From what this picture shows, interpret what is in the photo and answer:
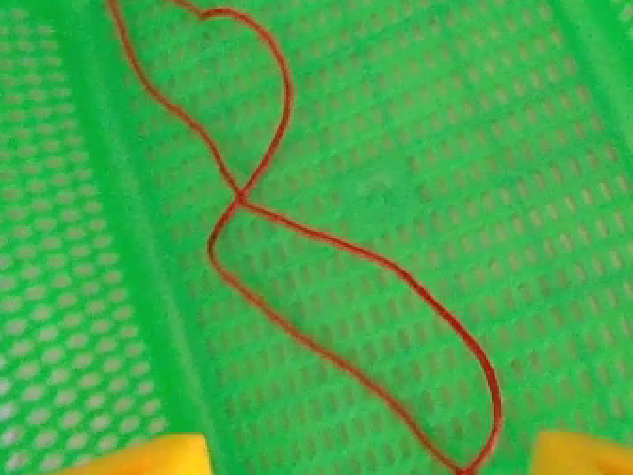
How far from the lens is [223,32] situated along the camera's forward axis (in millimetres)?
302

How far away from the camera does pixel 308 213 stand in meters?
0.28

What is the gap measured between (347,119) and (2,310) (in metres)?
0.14

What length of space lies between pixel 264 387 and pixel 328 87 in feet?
0.38

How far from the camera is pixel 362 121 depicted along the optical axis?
0.28m

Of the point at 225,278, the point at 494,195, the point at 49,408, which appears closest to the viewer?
the point at 49,408

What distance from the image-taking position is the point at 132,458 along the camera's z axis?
0.09m

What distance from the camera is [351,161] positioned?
28.2 cm

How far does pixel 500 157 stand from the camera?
266 millimetres

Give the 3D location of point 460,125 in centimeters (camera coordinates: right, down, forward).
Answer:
(5.4, -4.2, 27.1)

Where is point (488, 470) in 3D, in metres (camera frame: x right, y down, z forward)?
(0.060, 0.080, 0.258)

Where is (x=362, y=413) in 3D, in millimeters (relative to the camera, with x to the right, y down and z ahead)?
(17, 63, 272)

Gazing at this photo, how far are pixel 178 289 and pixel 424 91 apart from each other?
0.12 meters

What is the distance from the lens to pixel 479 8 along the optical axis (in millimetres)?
273

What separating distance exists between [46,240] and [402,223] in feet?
0.41

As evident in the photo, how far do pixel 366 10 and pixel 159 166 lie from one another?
104 mm

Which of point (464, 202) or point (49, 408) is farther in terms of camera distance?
point (464, 202)

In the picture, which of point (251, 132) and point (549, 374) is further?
point (251, 132)

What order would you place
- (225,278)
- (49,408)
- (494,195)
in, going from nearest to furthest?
(49,408), (494,195), (225,278)

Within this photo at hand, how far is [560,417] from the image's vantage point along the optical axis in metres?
0.25

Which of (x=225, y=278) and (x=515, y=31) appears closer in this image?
(x=515, y=31)

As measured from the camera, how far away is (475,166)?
0.27m

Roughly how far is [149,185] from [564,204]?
161 millimetres
